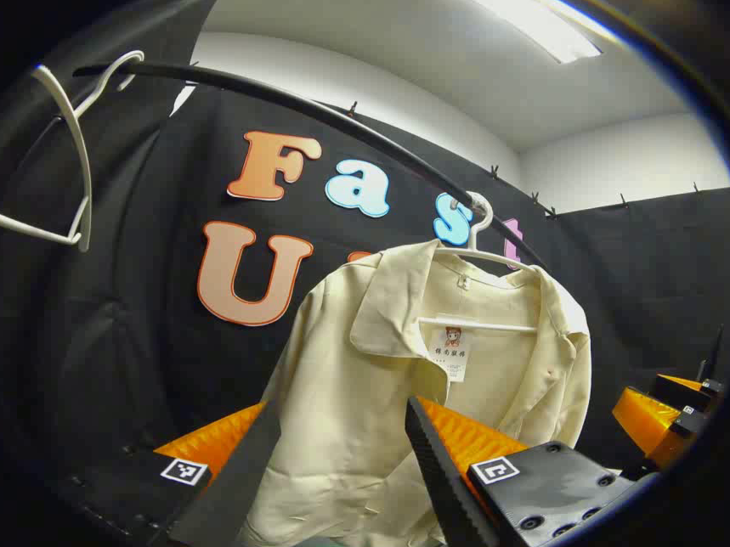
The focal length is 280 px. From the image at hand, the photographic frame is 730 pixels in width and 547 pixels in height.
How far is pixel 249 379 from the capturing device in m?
0.655

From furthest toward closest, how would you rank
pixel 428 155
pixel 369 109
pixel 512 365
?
pixel 369 109, pixel 428 155, pixel 512 365

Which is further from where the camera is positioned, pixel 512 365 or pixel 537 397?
pixel 512 365

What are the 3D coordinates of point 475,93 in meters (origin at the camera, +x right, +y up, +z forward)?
(1.032, 1.818, 1.771)

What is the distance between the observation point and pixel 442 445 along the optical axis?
9.2 centimetres

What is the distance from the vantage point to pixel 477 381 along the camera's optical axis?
0.914ft

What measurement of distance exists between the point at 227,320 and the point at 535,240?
138.4 centimetres

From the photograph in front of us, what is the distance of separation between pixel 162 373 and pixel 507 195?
1620 millimetres

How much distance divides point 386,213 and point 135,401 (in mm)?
1100

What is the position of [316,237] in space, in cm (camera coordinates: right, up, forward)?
(-14.3, 12.3, 79.2)

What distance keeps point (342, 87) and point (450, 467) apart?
80.70 inches

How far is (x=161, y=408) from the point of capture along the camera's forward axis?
0.564m

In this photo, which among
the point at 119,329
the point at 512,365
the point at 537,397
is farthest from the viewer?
the point at 119,329

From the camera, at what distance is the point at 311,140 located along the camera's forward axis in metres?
0.851

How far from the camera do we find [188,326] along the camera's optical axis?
631 mm

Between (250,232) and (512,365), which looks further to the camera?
(250,232)

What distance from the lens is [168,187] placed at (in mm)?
654

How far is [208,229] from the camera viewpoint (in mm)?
675

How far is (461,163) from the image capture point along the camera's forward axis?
107.1 centimetres

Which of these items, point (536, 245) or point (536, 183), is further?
point (536, 183)

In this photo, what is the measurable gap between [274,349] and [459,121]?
8.005 feet

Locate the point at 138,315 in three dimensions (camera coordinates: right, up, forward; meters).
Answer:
(-0.656, -0.137, 0.579)

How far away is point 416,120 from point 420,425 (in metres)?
2.161
